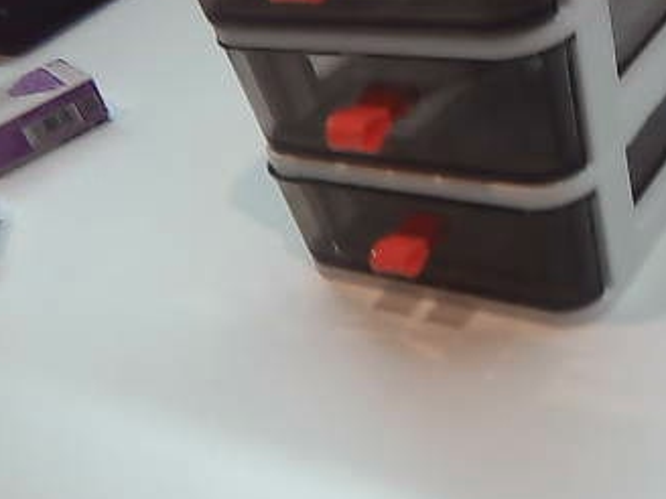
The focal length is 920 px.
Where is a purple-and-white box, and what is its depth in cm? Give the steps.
Location: (29, 114)
Opposite edges: (11, 83), (46, 152)
Apparent span = sqrt((46 - 11)**2 + (152 - 83)**2) = 77 px
Real span ~ 4.6 cm
Distance from the camera = focal length * real span / apparent span = 920 * 4.6 / 77 = 55.0 cm
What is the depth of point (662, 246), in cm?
33.5
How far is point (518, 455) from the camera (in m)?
0.279
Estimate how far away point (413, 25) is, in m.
0.253
